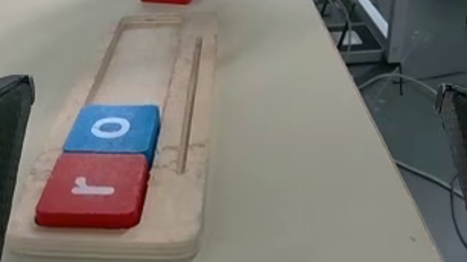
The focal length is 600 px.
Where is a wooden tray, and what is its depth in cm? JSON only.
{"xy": [157, 58], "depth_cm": 27.3}
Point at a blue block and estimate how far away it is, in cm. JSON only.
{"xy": [107, 128], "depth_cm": 21.3}
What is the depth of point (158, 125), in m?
0.220
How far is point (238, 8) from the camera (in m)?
0.328
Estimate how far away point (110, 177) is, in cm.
19.0
